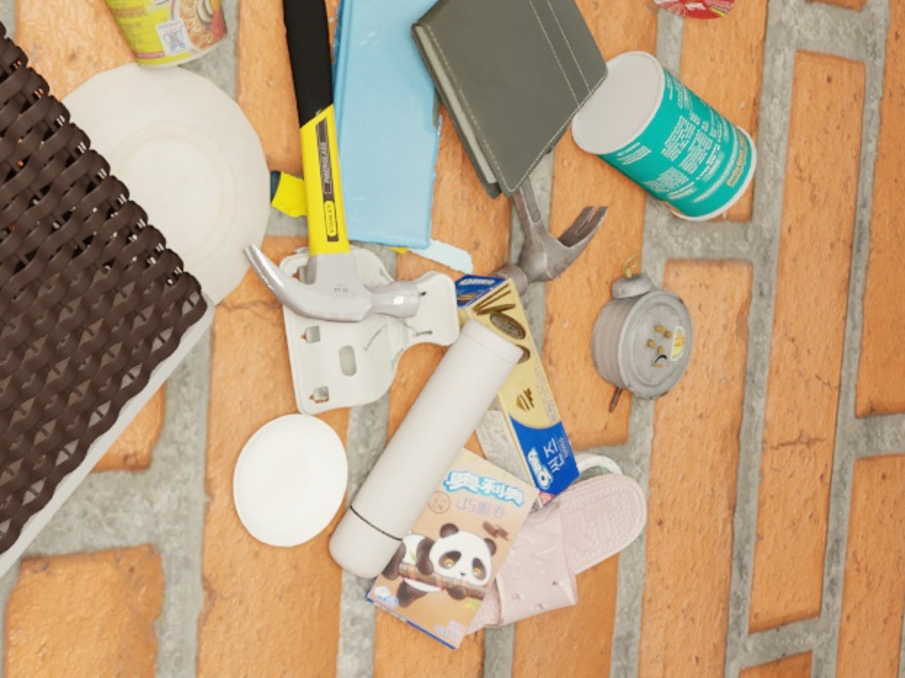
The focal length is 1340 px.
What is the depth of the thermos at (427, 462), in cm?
107.5
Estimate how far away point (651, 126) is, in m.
1.162
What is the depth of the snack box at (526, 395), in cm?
115.6
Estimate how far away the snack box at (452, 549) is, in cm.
112.2
